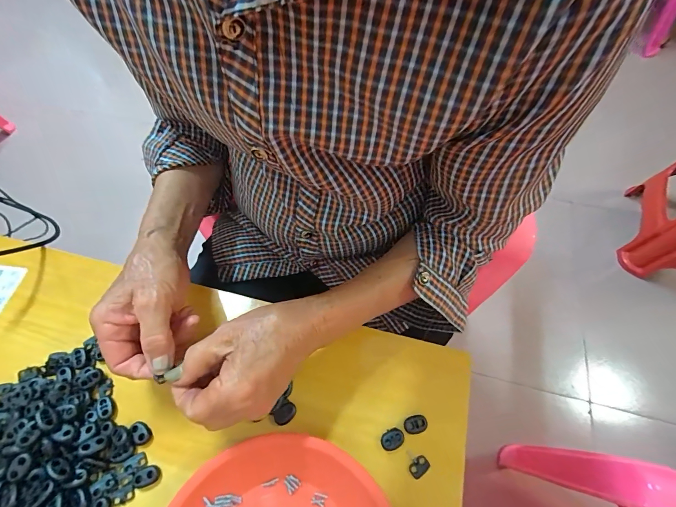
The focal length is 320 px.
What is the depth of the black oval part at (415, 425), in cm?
29.9
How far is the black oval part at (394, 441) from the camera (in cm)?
29.3
